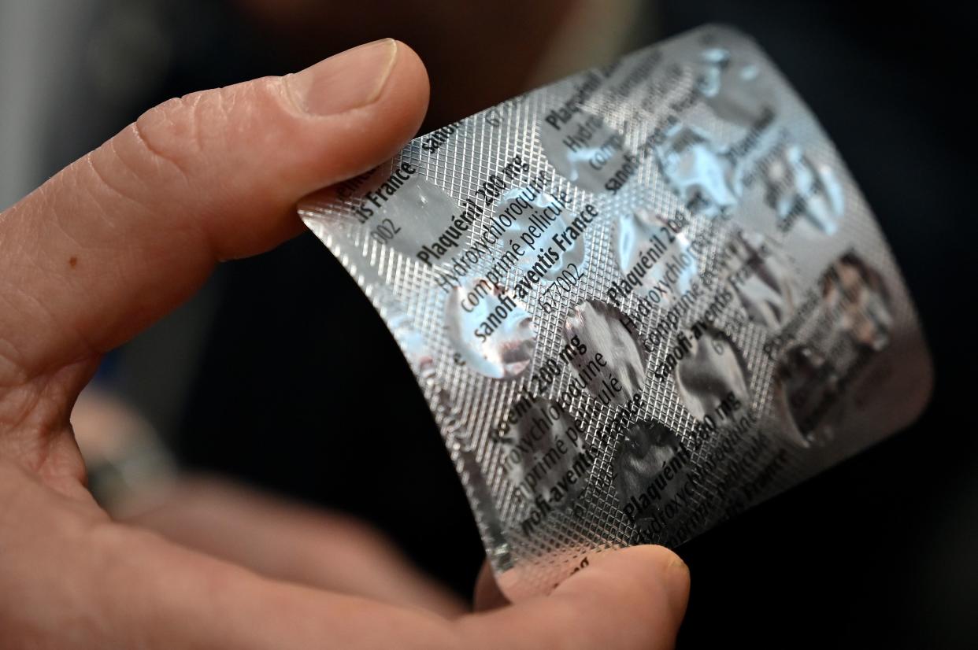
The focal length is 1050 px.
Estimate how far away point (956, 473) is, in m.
0.194
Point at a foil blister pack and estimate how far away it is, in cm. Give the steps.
Pixel: (631, 299)
Edges: (309, 226), (920, 334)
Apparent size = sqrt((920 - 309)^2 + (334 - 226)^2) = 620 px
True size ≈ 8.6 cm
Distance = focal length * true size / apparent size = 1050 * 8.6 / 620 = 14.6 cm
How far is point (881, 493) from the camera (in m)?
0.195
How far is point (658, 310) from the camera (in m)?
0.144
